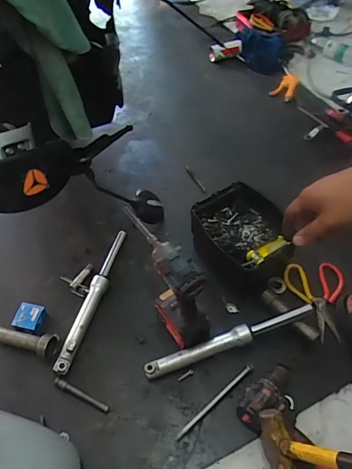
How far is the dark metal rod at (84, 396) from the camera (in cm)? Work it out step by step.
Edge pixels: (54, 379), (109, 411)
Real size across the view ≈ 13.4 cm
Size in pixels = √((109 − 54)² + (411 − 379)²) = 64 px
Focal length ≈ 390 px
Distance = focal length × real size / size in pixels = 390 × 13.4 / 64 = 81.7 cm
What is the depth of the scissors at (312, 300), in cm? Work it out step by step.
Edge pixels: (322, 262), (322, 342)
Real size across the view ≈ 19.0 cm
Size in pixels = 342 − 262 = 80 px
Distance = focal length × real size / size in pixels = 390 × 19.0 / 80 = 92.6 cm
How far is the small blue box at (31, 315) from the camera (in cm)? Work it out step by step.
Edge pixels: (36, 304), (24, 331)
Real size across the view ≈ 7.2 cm
Size in pixels = √((36 − 24)² + (331 − 304)²) = 30 px
Distance = focal length × real size / size in pixels = 390 × 7.2 / 30 = 93.6 cm
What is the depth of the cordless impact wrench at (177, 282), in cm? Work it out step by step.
Edge pixels: (132, 209), (177, 344)
Real size across the view ≈ 31.4 cm
Size in pixels = √((177 − 132)² + (344 − 209)²) = 142 px
Distance = focal length × real size / size in pixels = 390 × 31.4 / 142 = 86.2 cm
